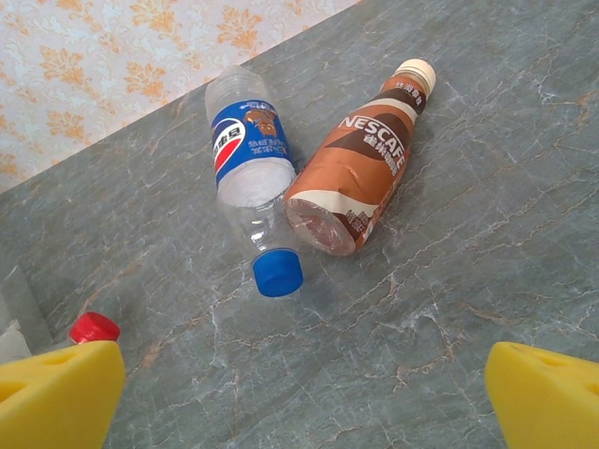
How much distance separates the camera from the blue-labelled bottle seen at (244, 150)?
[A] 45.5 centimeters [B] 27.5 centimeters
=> B
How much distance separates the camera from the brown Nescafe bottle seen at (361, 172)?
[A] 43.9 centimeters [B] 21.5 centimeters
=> B
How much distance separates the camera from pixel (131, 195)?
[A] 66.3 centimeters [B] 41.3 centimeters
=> B
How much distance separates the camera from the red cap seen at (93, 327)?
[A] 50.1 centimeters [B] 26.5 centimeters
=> B
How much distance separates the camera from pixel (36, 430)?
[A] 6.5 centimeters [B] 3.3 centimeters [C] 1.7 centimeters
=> A
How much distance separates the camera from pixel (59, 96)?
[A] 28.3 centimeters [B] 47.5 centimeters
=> B
